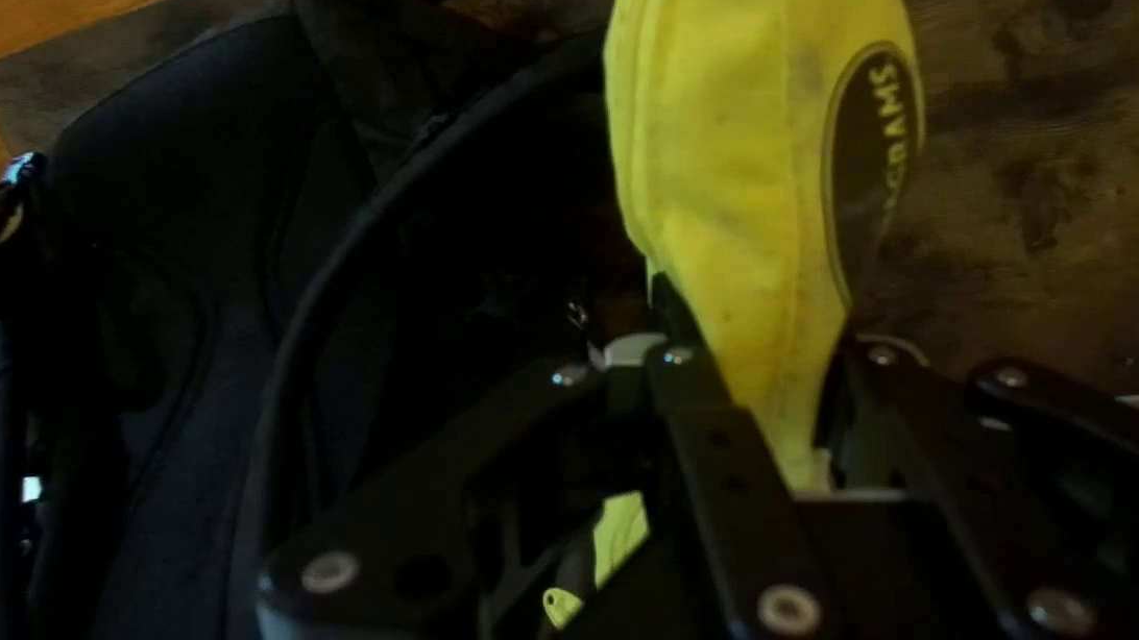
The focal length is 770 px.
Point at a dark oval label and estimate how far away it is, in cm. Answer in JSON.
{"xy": [872, 141], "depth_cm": 12.8}
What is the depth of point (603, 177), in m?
0.458
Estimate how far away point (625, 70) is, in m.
0.134
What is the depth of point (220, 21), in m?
0.488
